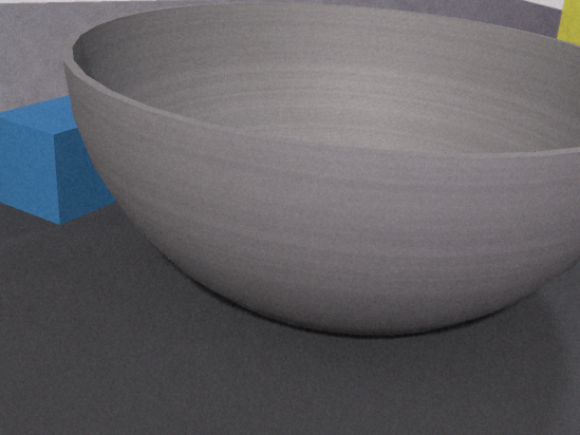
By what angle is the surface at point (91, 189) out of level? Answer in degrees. 90°
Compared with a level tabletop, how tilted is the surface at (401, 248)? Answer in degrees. 72°
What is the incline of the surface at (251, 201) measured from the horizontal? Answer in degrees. 78°
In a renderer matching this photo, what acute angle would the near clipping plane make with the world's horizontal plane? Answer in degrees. 66°
